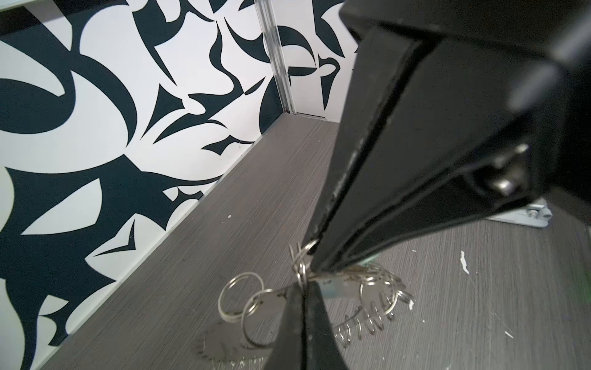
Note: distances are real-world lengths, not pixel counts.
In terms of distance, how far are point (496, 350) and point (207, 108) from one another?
676 millimetres

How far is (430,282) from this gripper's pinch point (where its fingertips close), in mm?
320

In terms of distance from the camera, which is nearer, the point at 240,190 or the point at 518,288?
the point at 518,288

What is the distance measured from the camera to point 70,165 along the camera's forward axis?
0.352 m

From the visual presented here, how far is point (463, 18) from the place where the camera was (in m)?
0.040

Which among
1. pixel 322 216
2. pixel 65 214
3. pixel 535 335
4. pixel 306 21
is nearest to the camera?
pixel 322 216

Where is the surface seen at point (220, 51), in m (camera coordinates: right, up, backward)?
(-0.211, 0.298, -0.527)

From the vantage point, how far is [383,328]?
0.294 meters

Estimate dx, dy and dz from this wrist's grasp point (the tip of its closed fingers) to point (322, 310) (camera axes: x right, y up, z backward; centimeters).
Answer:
(0.7, 0.9, 2.5)

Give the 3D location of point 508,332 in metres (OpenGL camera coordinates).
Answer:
(0.269, -0.190, -0.269)

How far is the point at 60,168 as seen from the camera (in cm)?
34.4

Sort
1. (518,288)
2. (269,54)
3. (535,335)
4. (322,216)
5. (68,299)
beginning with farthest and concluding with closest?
1. (269,54)
2. (68,299)
3. (518,288)
4. (535,335)
5. (322,216)

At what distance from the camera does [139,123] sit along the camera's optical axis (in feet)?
1.376

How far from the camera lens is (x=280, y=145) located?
2.054ft

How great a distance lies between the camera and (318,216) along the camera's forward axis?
0.253ft

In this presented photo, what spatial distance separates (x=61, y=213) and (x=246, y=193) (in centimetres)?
32.1

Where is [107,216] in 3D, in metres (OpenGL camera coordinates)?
(-0.389, -0.075, -0.410)

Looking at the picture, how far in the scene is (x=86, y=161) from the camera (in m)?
0.367

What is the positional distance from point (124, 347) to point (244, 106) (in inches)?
22.19

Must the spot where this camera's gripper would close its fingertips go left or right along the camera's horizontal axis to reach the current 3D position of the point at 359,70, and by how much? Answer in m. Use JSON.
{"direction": "right", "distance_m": 0.018}

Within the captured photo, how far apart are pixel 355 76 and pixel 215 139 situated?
577mm

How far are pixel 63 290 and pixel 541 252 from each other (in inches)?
32.16

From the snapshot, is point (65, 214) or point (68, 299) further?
point (68, 299)

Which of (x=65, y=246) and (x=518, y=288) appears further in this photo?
(x=65, y=246)

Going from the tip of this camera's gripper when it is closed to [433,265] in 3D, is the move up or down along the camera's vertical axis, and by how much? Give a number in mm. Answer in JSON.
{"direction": "down", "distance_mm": 84}

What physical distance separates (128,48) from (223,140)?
26.5 cm

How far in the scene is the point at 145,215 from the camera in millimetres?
465
